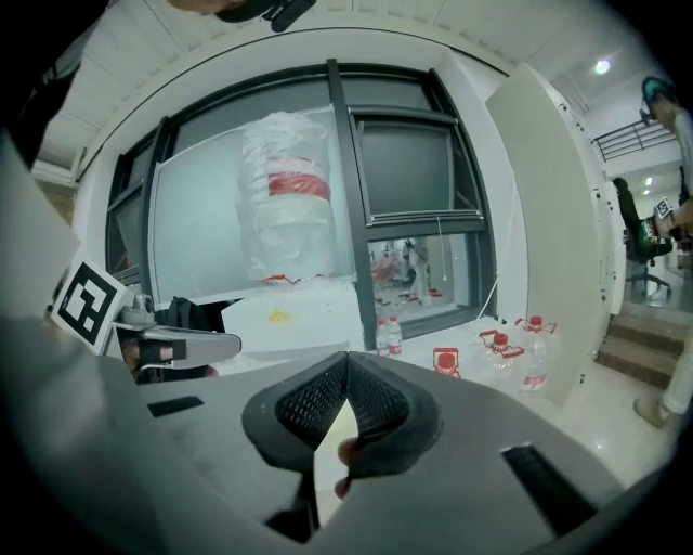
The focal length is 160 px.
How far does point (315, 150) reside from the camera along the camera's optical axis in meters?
0.35

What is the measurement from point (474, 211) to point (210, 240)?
71.88 inches

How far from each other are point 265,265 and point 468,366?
86.6cm

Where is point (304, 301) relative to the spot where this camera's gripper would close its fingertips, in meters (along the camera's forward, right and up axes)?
(0.201, -0.076, -0.006)

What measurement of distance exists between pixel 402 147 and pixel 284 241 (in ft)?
3.91

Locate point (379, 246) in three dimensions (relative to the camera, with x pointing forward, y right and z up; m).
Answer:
(1.079, 0.213, 0.168)

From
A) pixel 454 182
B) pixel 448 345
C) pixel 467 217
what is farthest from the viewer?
pixel 454 182

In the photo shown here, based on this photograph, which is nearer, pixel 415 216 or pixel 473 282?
pixel 415 216

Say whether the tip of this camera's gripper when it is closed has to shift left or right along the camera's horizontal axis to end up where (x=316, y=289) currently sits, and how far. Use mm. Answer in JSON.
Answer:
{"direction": "left", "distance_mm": 58}

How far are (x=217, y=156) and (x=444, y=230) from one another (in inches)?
66.57

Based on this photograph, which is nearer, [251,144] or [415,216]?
[251,144]

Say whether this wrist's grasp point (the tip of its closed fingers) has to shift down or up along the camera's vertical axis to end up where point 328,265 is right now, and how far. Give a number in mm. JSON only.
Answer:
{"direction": "up", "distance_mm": 70}

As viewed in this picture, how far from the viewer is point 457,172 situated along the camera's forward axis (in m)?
1.02

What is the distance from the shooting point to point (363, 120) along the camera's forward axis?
864mm

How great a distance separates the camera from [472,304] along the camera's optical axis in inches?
44.34

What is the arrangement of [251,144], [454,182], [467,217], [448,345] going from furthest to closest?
[454,182]
[467,217]
[448,345]
[251,144]

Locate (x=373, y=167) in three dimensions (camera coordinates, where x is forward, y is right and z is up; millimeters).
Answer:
(986, 170, 702)

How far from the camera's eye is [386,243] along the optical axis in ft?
3.56

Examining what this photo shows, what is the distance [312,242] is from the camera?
1.165 feet

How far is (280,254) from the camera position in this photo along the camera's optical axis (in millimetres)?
328

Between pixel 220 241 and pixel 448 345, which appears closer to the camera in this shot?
pixel 448 345

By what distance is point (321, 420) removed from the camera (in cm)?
7.6

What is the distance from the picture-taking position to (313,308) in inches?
12.15

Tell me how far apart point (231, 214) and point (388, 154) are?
115.0 cm

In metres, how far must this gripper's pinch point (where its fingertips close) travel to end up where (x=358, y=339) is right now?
0.23

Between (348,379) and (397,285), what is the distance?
110.9 cm

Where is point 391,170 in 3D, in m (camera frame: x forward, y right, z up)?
(1.006, 0.302, 0.698)
